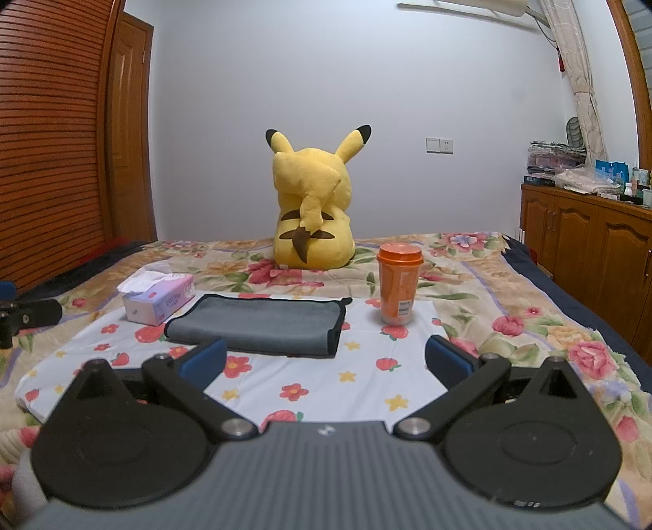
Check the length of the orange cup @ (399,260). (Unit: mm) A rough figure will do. Roughly 144 mm.
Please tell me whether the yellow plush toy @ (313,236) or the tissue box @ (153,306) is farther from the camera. The yellow plush toy.
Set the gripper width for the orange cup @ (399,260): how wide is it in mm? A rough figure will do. Roughly 63 mm.
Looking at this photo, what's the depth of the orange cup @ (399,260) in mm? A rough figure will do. Roughly 483 mm.
